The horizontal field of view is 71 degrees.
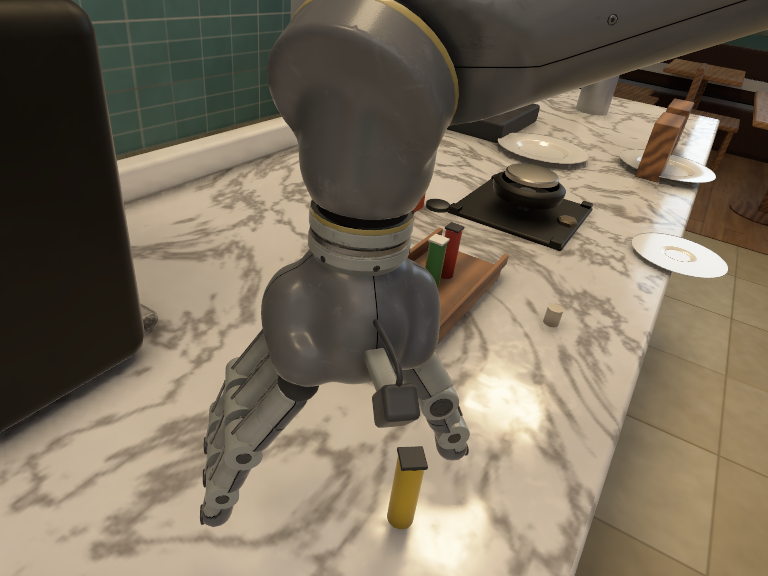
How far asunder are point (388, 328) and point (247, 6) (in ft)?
15.191

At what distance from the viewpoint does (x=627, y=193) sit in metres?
1.363

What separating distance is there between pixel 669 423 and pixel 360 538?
77.76 inches

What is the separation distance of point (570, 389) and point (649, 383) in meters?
1.826

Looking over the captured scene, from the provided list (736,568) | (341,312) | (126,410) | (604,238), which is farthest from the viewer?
(736,568)

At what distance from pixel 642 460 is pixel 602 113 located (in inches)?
50.53

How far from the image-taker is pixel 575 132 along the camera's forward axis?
1.804m

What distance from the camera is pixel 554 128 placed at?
1818 mm

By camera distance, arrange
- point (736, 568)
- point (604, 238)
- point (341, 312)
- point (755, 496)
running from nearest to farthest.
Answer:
1. point (341, 312)
2. point (604, 238)
3. point (736, 568)
4. point (755, 496)

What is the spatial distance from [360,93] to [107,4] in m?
3.865

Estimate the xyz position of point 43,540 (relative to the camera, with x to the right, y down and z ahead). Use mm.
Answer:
(-296, 219, 469)

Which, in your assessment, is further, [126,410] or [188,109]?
[188,109]

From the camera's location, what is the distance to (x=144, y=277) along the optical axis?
0.821 m

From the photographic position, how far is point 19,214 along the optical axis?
0.475 meters

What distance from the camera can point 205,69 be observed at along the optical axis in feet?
13.447

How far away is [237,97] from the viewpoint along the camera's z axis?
176.19 inches

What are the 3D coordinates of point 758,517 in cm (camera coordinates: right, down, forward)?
(122.6, 75.1, 177.0)

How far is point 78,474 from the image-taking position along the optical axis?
527 millimetres

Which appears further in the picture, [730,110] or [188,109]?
[730,110]

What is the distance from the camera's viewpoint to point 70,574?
44.8cm

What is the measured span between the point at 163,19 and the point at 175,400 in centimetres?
381.5

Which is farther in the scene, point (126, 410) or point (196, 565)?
point (126, 410)

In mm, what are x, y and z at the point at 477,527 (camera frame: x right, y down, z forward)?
(91, 233, 526)
